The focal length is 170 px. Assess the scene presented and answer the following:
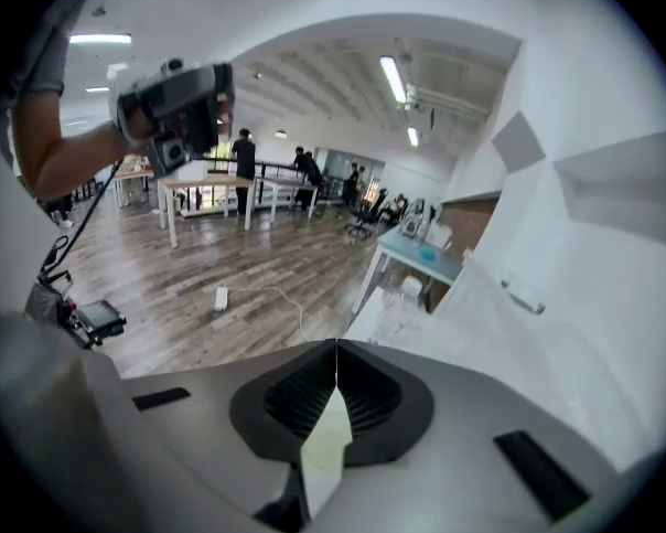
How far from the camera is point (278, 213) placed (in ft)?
11.433

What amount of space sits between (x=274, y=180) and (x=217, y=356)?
9.351 ft

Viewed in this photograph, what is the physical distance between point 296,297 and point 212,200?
272.9cm

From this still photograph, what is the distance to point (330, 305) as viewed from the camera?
159.0cm

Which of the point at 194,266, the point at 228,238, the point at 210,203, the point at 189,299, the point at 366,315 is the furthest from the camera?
the point at 210,203

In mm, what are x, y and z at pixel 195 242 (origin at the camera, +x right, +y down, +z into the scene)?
(-1771, -307, 1804)

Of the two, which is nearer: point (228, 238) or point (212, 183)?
point (212, 183)

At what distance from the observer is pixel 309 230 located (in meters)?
3.147

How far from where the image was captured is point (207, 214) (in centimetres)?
255.4

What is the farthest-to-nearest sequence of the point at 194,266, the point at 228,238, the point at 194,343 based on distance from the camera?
the point at 228,238 > the point at 194,266 > the point at 194,343

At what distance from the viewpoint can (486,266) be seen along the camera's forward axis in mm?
655

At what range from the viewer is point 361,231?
156.96 inches

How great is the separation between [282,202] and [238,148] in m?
1.776

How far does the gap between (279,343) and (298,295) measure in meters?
0.552

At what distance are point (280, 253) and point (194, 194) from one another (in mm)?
2174

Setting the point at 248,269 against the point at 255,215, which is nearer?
the point at 248,269

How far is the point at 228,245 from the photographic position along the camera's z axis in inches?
77.33

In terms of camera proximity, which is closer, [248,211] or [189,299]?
[189,299]

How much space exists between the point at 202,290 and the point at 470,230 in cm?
285.7

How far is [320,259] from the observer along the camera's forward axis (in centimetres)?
228.9

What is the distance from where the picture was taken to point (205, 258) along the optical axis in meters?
1.621

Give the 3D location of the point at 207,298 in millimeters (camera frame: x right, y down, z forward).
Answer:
(-1062, 274, 1224)

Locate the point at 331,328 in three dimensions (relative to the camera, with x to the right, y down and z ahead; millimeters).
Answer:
(-15, 519, 1359)
